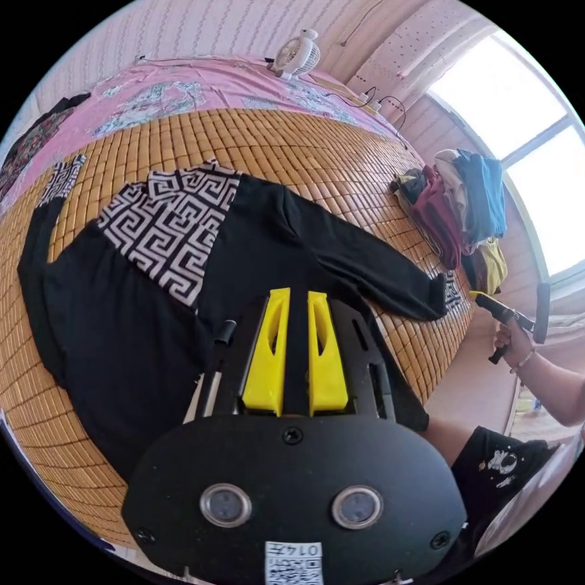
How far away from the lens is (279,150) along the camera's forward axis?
360mm

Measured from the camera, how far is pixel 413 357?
13.25 inches

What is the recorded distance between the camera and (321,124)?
476mm

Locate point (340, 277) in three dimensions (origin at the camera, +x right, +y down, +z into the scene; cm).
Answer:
(8.1, -2.5, 30.7)

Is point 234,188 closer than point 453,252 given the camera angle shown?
Yes

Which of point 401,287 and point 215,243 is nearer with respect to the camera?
point 215,243

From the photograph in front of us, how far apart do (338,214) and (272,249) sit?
18.0 cm

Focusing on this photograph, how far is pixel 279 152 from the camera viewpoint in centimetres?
35.8

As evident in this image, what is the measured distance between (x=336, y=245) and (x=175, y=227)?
0.269 meters

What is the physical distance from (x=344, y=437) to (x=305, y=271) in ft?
0.846

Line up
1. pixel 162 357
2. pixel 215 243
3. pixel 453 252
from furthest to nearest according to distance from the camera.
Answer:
pixel 453 252 → pixel 215 243 → pixel 162 357

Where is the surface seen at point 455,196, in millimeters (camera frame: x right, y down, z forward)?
(484, -287, 374)

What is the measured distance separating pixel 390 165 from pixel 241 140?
0.571 metres

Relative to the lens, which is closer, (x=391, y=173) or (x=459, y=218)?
(x=459, y=218)

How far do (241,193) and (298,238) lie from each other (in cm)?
12.7

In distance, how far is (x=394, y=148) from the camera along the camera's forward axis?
25.96 inches

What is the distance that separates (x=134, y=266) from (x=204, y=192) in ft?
0.523

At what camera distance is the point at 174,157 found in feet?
0.871

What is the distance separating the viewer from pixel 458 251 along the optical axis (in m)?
0.440

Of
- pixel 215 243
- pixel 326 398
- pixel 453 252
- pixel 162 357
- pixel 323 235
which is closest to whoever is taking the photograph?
pixel 326 398

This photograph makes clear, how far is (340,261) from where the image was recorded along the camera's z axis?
31.5 centimetres

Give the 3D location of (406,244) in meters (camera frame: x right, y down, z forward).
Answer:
(0.303, -0.128, 0.428)

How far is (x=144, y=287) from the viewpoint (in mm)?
198
